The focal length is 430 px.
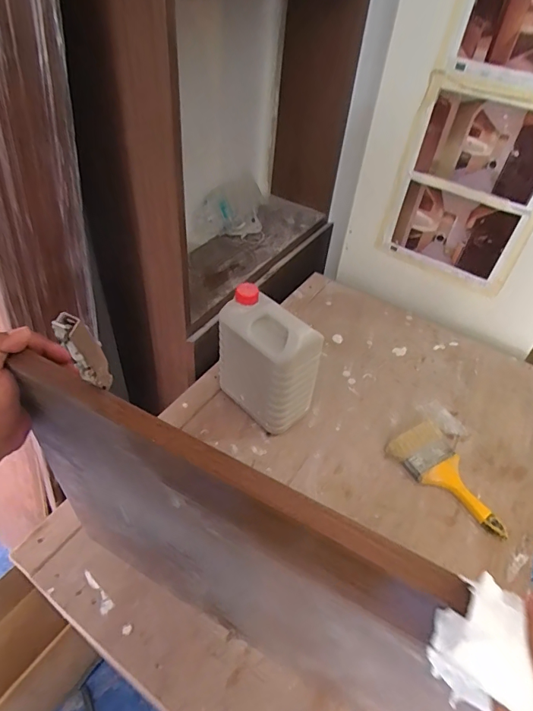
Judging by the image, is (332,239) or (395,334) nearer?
(395,334)

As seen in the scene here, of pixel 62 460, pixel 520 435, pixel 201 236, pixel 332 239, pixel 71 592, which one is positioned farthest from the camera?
pixel 332 239

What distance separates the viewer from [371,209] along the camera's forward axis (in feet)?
3.773

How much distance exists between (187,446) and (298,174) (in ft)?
4.289

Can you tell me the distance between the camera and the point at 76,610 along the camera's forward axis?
594mm

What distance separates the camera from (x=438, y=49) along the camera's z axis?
0.930 m

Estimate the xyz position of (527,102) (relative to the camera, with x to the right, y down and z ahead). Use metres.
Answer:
(0.621, -0.601, 1.029)

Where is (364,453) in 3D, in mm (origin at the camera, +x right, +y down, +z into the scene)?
(180, 181, 796)

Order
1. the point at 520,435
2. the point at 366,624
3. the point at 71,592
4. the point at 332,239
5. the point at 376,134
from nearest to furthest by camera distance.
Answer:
the point at 366,624 → the point at 71,592 → the point at 520,435 → the point at 376,134 → the point at 332,239

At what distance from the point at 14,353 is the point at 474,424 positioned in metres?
0.814

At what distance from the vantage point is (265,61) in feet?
3.736

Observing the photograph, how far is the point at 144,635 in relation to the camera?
0.580m

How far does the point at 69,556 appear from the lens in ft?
2.093

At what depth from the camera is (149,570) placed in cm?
59.7

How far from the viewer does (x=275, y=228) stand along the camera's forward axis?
49.19 inches

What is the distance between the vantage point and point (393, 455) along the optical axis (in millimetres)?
783

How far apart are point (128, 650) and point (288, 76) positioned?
4.449ft

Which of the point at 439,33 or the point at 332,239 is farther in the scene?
the point at 332,239

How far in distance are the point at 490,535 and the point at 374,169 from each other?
85.4 centimetres

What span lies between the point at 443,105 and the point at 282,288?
571mm

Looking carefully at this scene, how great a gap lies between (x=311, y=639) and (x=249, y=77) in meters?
1.247

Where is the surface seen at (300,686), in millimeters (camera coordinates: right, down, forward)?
(43, 417, 545)

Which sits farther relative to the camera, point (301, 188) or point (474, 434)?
point (301, 188)
